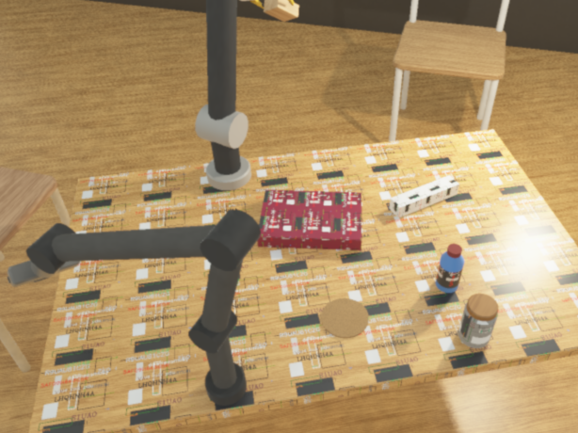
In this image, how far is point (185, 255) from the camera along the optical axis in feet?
2.59

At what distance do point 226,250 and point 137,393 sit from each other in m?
0.50

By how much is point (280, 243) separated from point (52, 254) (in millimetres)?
548

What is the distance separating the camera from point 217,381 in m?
1.03

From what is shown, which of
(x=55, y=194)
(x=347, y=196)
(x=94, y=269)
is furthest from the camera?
(x=55, y=194)

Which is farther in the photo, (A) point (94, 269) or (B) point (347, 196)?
(B) point (347, 196)

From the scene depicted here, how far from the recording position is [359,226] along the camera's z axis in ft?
4.38

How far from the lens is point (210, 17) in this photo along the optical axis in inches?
49.43

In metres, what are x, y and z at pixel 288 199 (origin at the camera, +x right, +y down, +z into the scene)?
(-0.001, -0.043, 1.414)

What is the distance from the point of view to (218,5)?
123.3 cm

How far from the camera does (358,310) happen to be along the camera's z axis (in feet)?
3.93

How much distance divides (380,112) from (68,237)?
7.016 feet

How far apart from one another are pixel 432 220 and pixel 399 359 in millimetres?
409

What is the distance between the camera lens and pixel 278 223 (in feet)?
4.44

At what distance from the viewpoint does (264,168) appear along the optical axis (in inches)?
61.42

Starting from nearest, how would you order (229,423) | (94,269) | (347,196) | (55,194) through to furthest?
1. (94,269)
2. (347,196)
3. (229,423)
4. (55,194)

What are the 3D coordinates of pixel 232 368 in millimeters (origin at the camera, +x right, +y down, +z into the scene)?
(-101, 270, 1021)

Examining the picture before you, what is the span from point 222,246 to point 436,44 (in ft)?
6.30

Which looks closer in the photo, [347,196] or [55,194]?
[347,196]

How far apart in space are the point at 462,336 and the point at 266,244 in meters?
0.49

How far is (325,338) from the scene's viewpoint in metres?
1.16

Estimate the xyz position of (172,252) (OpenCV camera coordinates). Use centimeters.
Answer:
(-16.0, 5.0, 79.5)
